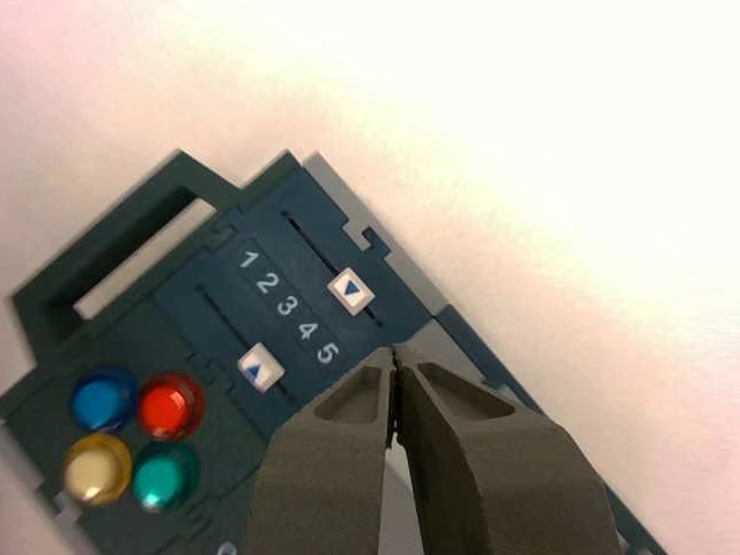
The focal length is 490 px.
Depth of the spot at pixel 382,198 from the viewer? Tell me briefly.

The spot at pixel 382,198 is at a depth of 32.9cm.

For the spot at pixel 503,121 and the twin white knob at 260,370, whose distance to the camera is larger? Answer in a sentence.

Checking the spot at pixel 503,121 against the twin white knob at 260,370, the farther from the camera turns out to be the spot at pixel 503,121.

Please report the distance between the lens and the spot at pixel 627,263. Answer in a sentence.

The spot at pixel 627,263 lies at roughly 32.4cm from the camera.

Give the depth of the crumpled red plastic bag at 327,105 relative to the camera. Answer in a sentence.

I can't find the crumpled red plastic bag in this picture.

